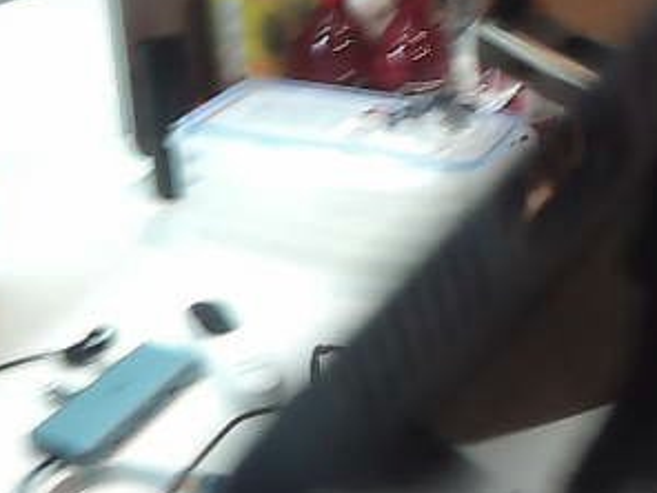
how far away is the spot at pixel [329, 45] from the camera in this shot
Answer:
1029 millimetres
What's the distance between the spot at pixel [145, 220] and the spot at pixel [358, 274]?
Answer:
239 millimetres
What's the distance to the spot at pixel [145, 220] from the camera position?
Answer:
978 millimetres
